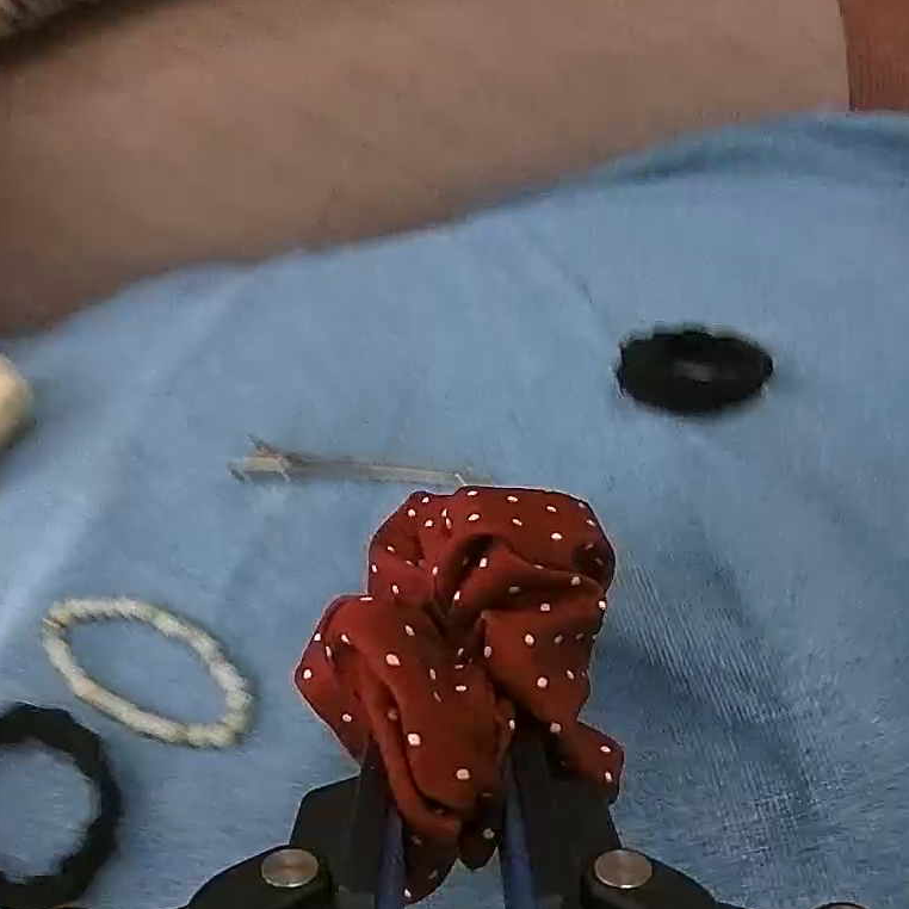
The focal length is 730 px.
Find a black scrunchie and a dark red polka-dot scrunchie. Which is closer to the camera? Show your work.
Black scrunchie: pixel (24, 804), depth ≈ 16.8 cm
Dark red polka-dot scrunchie: pixel (467, 630), depth ≈ 11.4 cm
Compare the depths: 11.4 < 16.8
Answer: dark red polka-dot scrunchie
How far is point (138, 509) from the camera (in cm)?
23.9
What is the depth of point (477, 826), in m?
0.10
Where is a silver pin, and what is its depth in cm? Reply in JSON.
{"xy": [334, 465], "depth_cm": 23.3}
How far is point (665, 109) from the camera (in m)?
0.34
